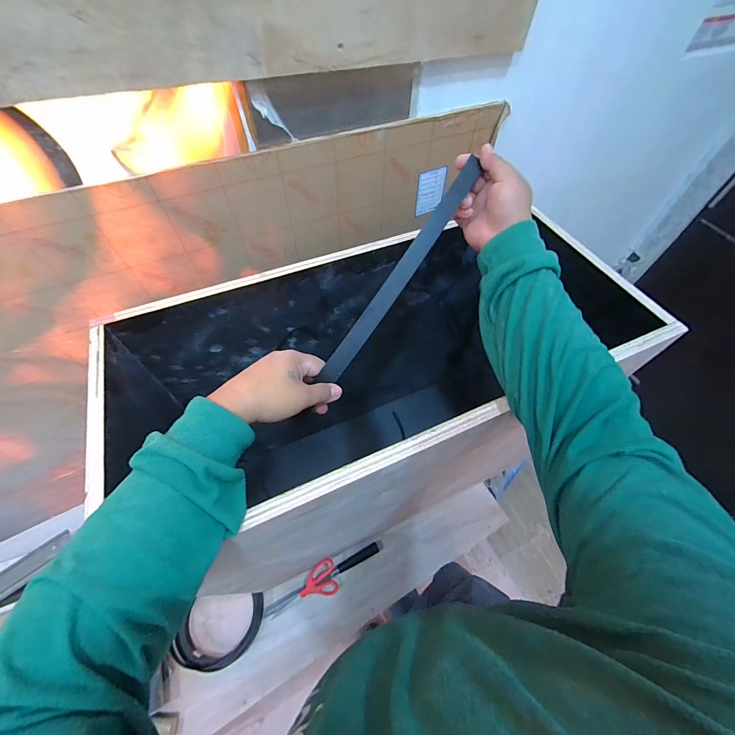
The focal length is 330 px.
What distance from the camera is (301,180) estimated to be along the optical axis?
589 millimetres

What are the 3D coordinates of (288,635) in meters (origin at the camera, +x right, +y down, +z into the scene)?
(-0.177, 0.596, 0.735)

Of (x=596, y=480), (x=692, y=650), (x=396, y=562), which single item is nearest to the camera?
(x=692, y=650)

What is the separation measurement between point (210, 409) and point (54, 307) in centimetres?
50.2

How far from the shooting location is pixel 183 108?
0.45m

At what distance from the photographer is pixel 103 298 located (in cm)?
58.8

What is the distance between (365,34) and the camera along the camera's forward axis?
0.46 metres

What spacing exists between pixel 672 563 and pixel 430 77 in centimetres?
70.0

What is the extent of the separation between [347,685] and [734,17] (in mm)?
1394

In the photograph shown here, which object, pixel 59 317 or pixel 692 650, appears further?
pixel 59 317

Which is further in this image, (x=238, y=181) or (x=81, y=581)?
(x=238, y=181)

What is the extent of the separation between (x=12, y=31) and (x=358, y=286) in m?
0.47

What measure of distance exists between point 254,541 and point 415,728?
21.8 cm

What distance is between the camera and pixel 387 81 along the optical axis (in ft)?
1.70

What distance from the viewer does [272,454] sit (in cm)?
89.6

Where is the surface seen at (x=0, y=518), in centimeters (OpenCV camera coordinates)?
(-100.0, 41.0, 89.2)

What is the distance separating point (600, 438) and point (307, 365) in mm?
296

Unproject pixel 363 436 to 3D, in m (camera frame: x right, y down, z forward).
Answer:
(-0.013, 0.209, 0.994)

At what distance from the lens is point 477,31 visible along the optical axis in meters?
0.51

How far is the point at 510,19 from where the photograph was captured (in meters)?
0.52

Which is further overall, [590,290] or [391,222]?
[391,222]

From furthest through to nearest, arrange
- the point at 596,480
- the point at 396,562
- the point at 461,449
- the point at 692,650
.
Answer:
the point at 396,562
the point at 461,449
the point at 596,480
the point at 692,650

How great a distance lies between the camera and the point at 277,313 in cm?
55.6
